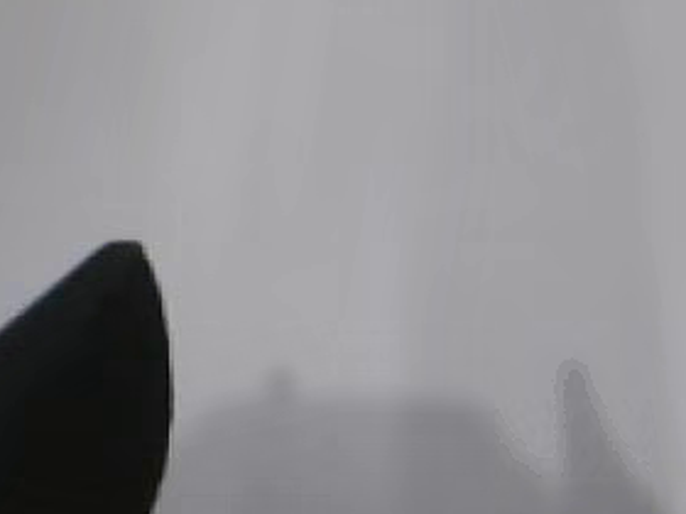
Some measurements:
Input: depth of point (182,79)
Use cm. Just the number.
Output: 30
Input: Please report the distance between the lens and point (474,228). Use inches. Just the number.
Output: 11
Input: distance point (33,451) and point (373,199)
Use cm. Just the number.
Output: 20
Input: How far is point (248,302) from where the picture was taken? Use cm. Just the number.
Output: 28
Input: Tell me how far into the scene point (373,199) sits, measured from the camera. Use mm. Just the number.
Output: 284
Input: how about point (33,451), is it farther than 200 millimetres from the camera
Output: Nope.
